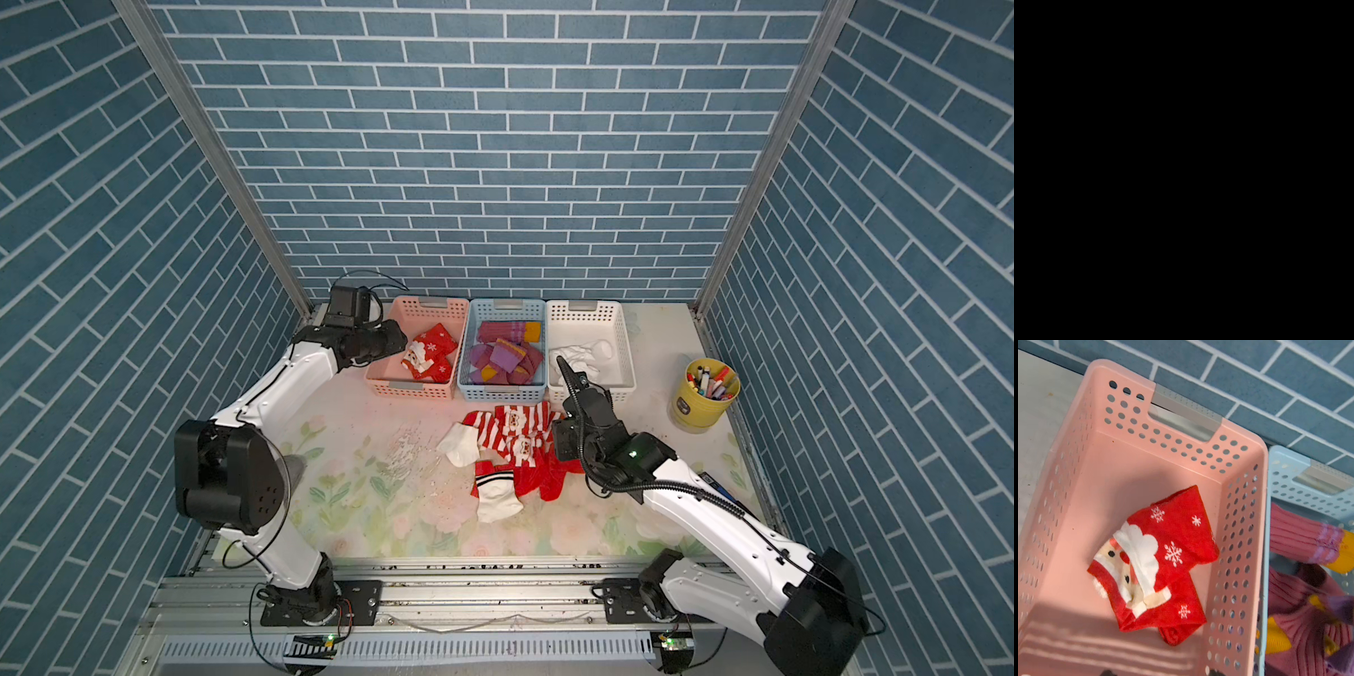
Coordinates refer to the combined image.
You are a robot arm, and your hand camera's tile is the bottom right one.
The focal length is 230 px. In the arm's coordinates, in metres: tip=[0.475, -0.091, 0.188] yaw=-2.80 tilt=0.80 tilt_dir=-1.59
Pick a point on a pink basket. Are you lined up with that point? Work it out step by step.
Pink basket: at (1061, 491)
Going straight down, the gripper lands at: (1108, 632)
Offset right in the picture ≈ -0.060 m
Offset up in the picture ≈ 0.127 m
Picture right, in the arm's axes = (cos(yaw), sin(yaw)) = (cos(-2.80), sin(-2.80)) = (-0.942, -0.335)
Picture up, in the arm's axes = (-sin(yaw), cos(yaw)) = (0.335, -0.942)
Move = offset right × picture right + offset up × picture up = -0.060 × (-0.942, -0.335) + 0.127 × (0.335, -0.942) = (0.099, -0.100) m
New position = tip + move = (0.475, -0.091) + (0.099, -0.100) = (0.574, -0.191) m
Distance to move = √(0.099² + (-0.100)²) = 0.141 m
Lined up (within 0.02 m)? 0.141 ≥ 0.02, so no
